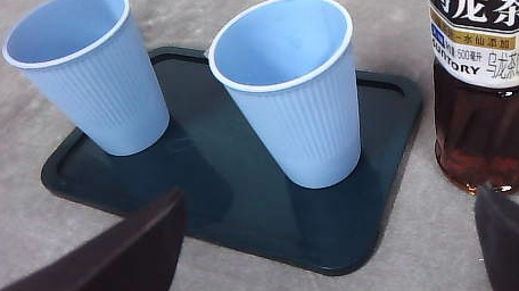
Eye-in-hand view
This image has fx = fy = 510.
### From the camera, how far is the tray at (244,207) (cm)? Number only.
33.5

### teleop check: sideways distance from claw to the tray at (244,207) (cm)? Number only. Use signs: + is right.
-5.7

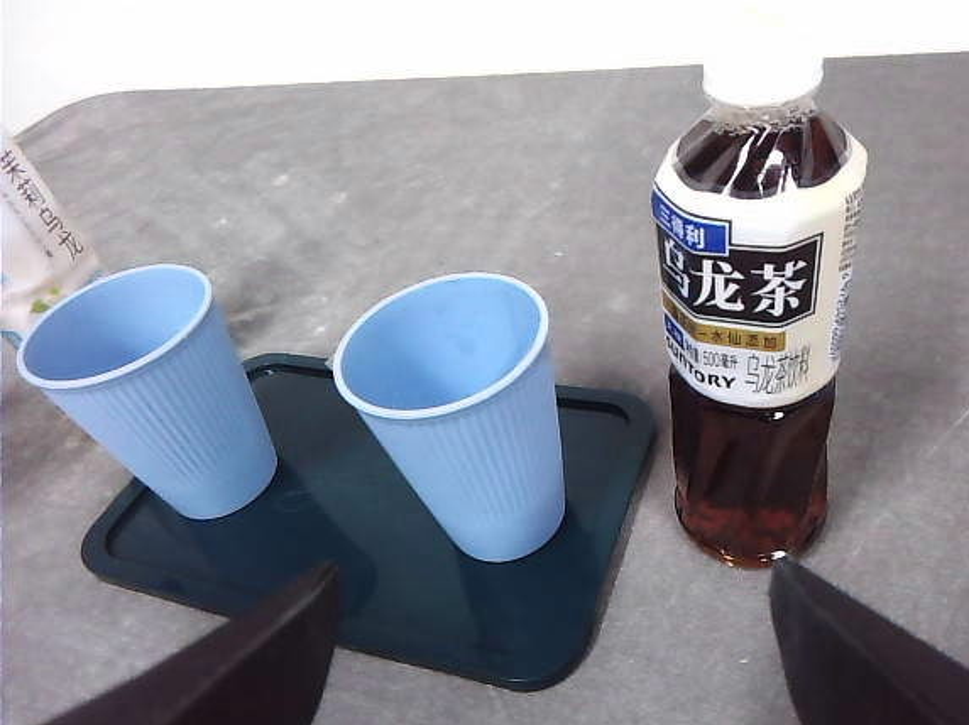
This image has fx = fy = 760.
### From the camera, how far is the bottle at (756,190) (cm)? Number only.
19.8

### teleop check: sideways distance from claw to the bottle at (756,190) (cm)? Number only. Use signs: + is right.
5.2

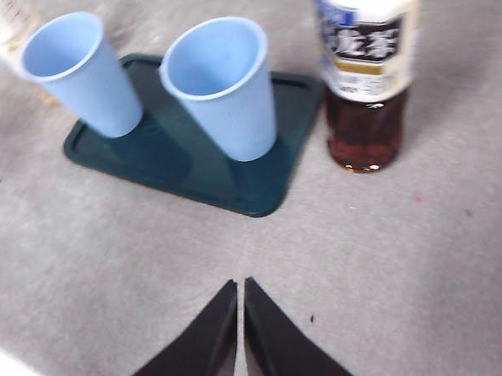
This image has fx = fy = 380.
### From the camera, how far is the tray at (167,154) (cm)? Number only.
39.2

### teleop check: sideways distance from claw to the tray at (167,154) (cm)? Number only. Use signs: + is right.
-7.4

